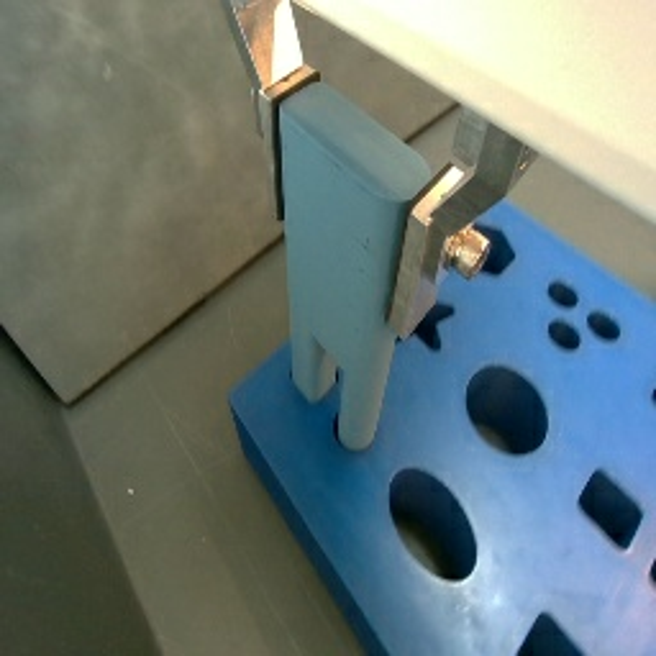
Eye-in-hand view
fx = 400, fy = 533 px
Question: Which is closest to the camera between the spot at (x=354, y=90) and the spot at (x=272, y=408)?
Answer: spot at (x=272, y=408)

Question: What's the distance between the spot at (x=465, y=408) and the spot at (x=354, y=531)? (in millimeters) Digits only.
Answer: 80

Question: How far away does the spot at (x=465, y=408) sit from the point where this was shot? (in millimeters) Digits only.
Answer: 220

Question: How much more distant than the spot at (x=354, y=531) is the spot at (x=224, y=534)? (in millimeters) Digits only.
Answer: 51

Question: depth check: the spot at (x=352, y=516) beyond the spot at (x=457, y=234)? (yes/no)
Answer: yes

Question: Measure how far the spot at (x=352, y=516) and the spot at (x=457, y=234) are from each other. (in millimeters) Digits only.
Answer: 121

